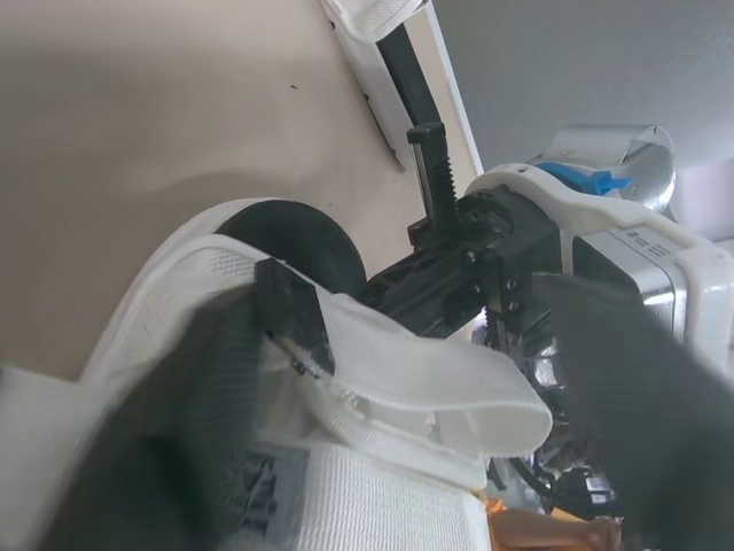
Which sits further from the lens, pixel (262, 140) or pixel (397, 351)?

Pixel (262, 140)

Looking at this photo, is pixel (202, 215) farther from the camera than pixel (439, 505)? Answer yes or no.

Yes

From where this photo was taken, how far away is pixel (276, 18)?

0.250 meters

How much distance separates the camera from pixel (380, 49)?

0.299 meters

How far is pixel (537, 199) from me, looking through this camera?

0.182 meters

